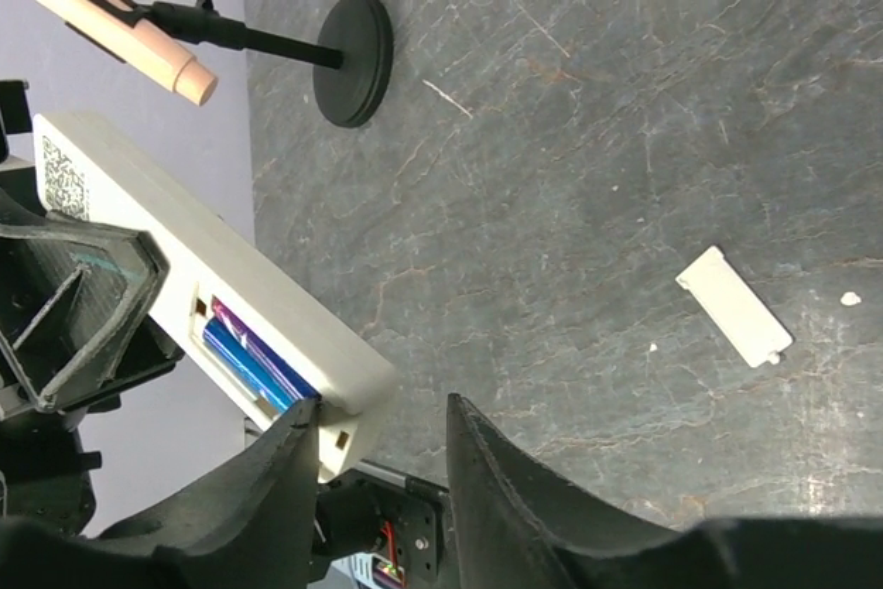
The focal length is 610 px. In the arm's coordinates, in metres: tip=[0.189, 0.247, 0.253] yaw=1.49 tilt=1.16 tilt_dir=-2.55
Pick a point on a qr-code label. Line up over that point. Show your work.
Qr-code label: at (64, 182)
Where the gripper would land: (382, 410)
Offset right in the image ≈ -0.101 m
Offset up in the image ≈ 0.065 m
Image right, in the arm's axes = (cos(yaw), sin(yaw)) = (cos(1.49), sin(1.49)) = (0.081, 0.997)
Image up, in the arm's axes = (-sin(yaw), cos(yaw)) = (-0.997, 0.081)
Move = offset right × image right + offset up × image up = -0.101 × (0.081, 0.997) + 0.065 × (-0.997, 0.081) = (-0.073, -0.095) m
Target = tip + move = (0.189, 0.247) + (-0.073, -0.095) = (0.116, 0.152) m
Length of the move = √((-0.073)² + (-0.095)²) = 0.120 m
Lined up before the move (within 0.02 m)? 0.120 ≥ 0.02, so no
